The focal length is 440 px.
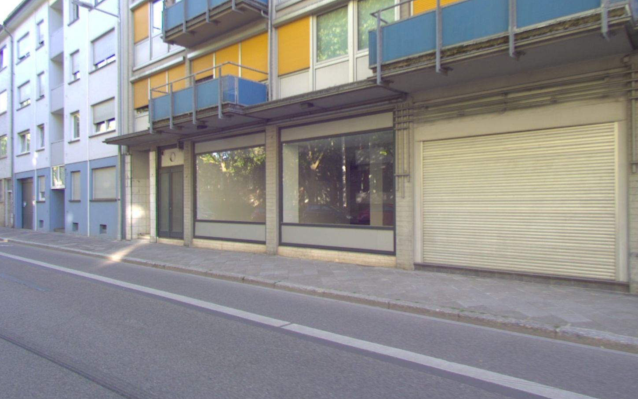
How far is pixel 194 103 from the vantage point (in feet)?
37.9

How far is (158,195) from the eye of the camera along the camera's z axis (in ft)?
51.1

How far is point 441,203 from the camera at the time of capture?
28.6 ft

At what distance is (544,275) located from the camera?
754 cm

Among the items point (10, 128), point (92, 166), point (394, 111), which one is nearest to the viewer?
point (394, 111)

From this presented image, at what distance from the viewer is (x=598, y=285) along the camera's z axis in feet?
22.9

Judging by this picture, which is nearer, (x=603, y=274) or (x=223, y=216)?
(x=603, y=274)

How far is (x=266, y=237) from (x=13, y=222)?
23125mm

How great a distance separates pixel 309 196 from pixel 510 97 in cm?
1148

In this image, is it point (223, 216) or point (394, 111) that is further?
point (223, 216)

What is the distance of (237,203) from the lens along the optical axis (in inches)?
614

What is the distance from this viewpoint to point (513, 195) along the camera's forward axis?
310 inches

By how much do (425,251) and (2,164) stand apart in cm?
3046

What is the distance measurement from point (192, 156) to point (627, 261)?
38.5 feet

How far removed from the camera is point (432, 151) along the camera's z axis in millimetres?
8834

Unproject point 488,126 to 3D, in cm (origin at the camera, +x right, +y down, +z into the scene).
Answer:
(310, -130, 813)

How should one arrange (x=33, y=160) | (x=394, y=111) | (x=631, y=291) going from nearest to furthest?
(x=631, y=291) → (x=394, y=111) → (x=33, y=160)

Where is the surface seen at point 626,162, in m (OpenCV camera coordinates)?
(4.67, -0.55, 6.80)

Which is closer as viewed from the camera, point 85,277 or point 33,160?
point 85,277

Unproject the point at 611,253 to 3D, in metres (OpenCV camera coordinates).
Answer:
(4.54, 0.81, 6.96)

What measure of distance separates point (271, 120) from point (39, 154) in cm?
1850

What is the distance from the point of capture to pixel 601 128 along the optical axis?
701 centimetres

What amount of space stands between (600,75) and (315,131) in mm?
5937
